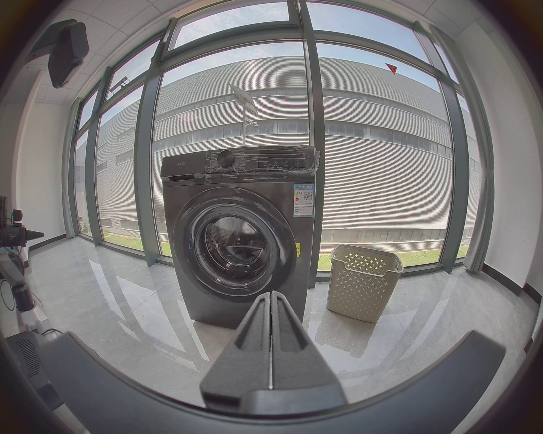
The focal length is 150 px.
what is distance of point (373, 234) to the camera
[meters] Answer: Roughly 1.012 meters
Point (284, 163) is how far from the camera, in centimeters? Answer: Roughly 46.0 centimeters
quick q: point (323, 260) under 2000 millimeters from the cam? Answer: Yep
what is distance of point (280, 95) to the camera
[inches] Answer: Roughly 36.0 inches
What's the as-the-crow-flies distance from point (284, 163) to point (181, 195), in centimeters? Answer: Roughly 40.0 centimeters
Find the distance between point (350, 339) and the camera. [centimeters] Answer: Roughly 54.8 centimeters
